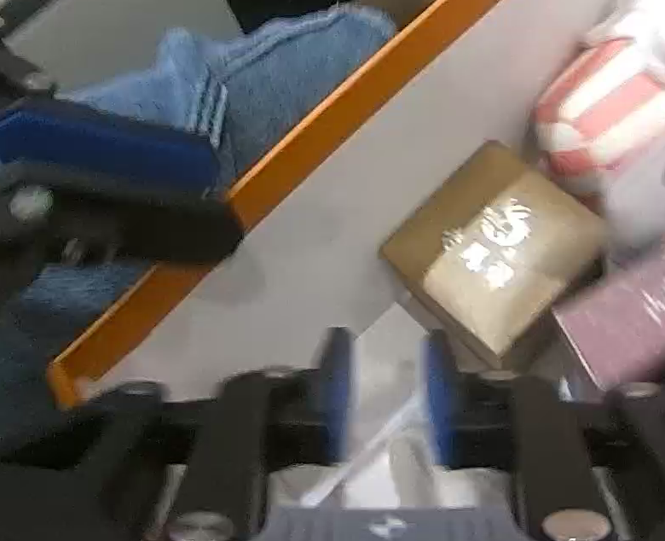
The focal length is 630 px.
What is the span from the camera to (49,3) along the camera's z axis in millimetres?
558

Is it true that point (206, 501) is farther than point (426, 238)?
No

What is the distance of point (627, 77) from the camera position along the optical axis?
0.591ft

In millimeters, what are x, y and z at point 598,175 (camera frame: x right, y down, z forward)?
(84, -29, 187)

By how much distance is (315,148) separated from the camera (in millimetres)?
165

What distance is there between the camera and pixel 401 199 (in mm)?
196

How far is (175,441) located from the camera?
8.5 centimetres

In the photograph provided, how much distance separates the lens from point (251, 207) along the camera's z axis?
0.536 feet

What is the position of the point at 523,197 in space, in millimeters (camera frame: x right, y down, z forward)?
(60, -23, 192)

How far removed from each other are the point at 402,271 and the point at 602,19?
0.379ft

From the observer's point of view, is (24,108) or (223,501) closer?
(223,501)

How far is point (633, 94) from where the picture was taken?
0.18 meters

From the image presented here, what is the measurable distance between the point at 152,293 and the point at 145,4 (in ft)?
1.85

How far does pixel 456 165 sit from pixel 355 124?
4.9 cm

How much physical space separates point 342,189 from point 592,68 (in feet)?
0.31

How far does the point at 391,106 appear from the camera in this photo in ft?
0.56

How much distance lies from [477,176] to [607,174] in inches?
1.68

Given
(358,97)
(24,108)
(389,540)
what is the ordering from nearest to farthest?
(389,540) < (24,108) < (358,97)

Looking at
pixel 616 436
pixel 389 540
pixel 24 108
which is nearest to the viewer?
pixel 389 540

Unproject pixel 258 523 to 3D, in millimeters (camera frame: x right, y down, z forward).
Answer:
(-8, 27, 63)

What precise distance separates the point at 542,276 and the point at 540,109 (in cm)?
6.2

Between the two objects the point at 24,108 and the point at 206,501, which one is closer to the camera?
the point at 206,501

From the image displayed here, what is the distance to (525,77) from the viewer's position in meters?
0.19
